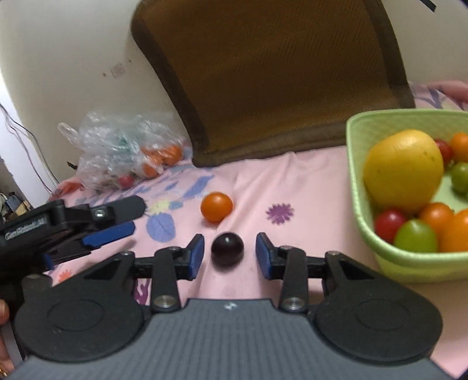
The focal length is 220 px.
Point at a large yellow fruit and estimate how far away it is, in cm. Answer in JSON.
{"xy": [403, 171], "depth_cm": 10.4}
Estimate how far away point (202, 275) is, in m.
0.160
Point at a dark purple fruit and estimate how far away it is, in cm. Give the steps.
Location: (227, 249)
Edge pixels: (211, 250), (244, 250)
Span in the image = 244 - 211 = 33 px
Physical span ~ 2.4 cm
Depth = focal length * physical span / span in the image = 220 * 2.4 / 33 = 16.0 cm
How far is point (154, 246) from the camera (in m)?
0.212
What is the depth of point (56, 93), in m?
0.409
